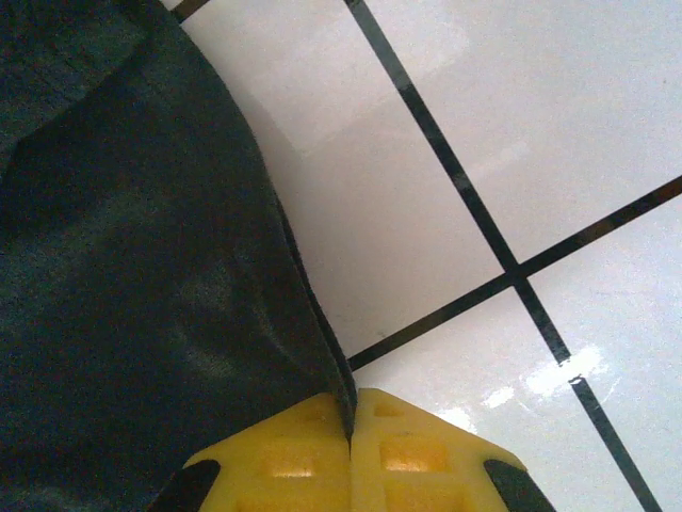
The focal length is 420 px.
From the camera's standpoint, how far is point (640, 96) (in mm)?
97

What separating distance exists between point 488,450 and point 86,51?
120 mm

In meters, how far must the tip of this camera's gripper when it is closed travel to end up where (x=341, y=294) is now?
0.033

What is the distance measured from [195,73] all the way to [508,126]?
0.250 feet

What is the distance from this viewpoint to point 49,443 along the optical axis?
0.119m

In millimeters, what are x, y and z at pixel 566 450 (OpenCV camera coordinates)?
(62, 52, 115)

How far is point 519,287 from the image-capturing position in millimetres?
108

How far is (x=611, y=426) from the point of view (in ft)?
0.369

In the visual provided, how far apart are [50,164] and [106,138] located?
16 mm

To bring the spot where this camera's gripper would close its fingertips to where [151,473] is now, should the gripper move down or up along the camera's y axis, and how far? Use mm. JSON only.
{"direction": "down", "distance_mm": 26}

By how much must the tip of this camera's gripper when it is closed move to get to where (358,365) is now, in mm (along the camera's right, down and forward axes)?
(3, -5, 25)

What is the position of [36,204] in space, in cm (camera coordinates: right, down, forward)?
(-7.7, -1.4, 10.5)

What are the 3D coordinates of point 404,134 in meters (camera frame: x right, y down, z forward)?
(0.016, -0.031, 0.104)

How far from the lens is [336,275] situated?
11.3 cm

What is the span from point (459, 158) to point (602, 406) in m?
0.076

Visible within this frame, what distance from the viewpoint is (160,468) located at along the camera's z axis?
0.387ft

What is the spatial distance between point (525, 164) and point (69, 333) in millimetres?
126

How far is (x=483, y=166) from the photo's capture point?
10.4 cm

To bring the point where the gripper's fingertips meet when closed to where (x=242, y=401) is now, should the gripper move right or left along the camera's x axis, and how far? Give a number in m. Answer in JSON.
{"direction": "left", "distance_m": 0.028}

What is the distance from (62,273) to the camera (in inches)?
4.24

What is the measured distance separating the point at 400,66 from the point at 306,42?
2.4 cm

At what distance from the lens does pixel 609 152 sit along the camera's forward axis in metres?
0.099
